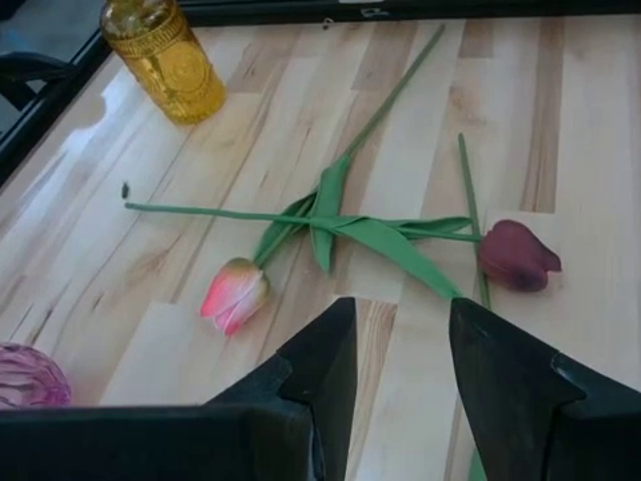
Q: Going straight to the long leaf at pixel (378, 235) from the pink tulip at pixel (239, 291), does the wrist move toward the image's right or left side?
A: right
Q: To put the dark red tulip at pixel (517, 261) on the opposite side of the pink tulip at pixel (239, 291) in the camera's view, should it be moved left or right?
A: left
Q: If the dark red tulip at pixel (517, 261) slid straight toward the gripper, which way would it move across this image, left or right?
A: left
